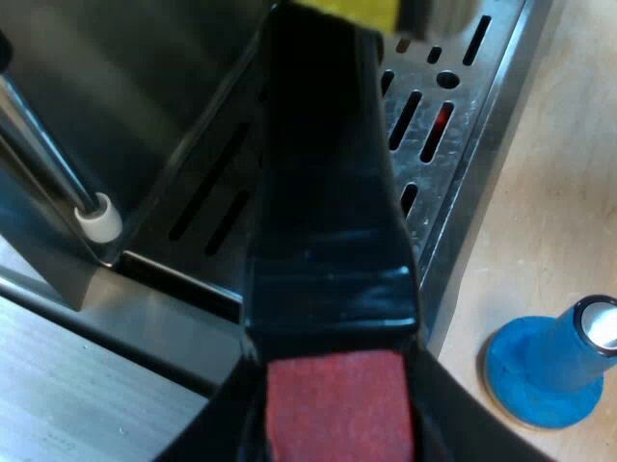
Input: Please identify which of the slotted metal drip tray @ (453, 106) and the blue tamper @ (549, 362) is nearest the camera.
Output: The blue tamper.
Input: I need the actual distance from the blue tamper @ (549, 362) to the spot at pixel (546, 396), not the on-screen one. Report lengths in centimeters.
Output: approx 2.4cm
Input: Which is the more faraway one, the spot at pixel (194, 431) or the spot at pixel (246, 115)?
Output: The spot at pixel (246, 115) sits farther back.
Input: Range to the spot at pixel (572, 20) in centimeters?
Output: I'd estimate 38.0cm.
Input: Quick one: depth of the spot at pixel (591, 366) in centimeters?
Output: The depth is 21.5cm.
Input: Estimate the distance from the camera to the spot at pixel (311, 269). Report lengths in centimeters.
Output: It's about 8.2cm away.
